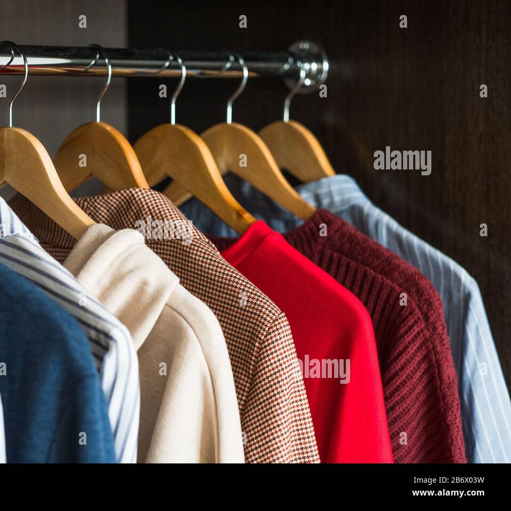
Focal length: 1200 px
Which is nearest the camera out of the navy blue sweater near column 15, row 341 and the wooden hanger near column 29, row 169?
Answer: The navy blue sweater.
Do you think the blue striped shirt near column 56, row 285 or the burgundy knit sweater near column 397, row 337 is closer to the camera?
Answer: The blue striped shirt.
